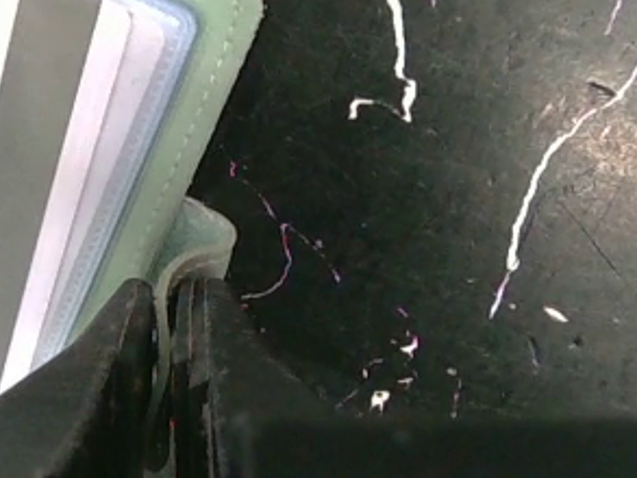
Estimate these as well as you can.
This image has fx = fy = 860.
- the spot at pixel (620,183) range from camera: 0.140 m
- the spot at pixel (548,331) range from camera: 0.154 m
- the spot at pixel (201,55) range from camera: 0.135 m
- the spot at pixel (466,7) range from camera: 0.130 m
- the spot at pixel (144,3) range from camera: 0.129 m
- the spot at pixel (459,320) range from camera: 0.155 m
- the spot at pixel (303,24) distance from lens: 0.134 m
